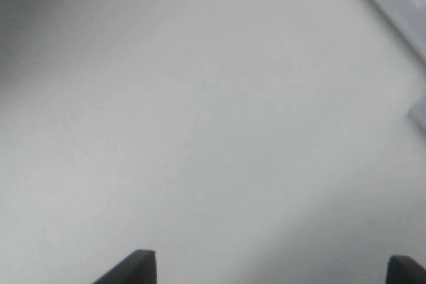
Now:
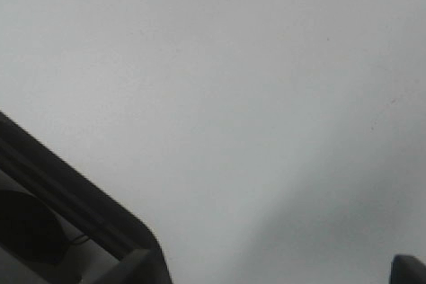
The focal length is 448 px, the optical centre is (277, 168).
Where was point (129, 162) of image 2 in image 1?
out of view
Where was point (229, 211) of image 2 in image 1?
out of view
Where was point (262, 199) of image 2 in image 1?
out of view
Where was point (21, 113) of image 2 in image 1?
out of view
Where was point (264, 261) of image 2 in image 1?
out of view
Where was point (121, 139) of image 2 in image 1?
out of view
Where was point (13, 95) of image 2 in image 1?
out of view
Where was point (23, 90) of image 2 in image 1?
out of view
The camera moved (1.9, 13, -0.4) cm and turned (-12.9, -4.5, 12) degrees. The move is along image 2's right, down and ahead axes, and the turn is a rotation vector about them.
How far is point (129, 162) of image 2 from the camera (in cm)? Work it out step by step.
In image 1: out of view, so can't triangulate
Depth by eye ~ 28.4 cm
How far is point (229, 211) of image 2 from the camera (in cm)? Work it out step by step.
In image 1: out of view, so can't triangulate
Depth by eye ~ 29.0 cm
